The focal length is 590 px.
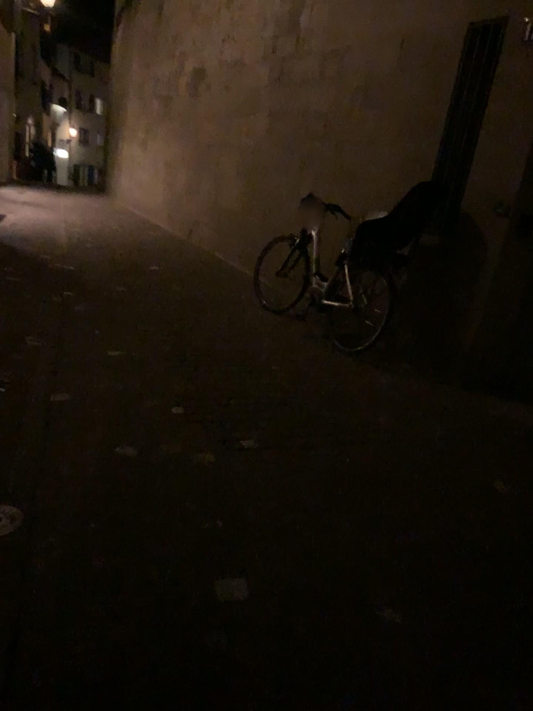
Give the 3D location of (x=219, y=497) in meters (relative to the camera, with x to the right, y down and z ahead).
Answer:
(-0.19, 0.62, 2.44)

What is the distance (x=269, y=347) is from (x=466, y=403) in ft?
4.67

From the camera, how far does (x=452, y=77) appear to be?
167 inches

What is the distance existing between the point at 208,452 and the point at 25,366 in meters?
1.41

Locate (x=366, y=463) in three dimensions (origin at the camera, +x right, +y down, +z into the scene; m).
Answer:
(0.48, 0.56, 2.84)

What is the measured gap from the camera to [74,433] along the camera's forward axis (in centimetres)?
281

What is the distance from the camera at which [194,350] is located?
13.5ft

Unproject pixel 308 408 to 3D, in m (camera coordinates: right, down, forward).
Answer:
(0.25, 0.35, 3.40)

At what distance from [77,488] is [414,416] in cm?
194

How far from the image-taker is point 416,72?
442cm

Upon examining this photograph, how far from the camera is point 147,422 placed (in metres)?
3.02

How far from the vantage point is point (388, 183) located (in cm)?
479

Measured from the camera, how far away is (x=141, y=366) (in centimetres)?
372

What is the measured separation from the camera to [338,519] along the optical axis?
2.37 metres

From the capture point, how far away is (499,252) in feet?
12.4

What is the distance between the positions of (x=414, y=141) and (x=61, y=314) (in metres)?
3.02
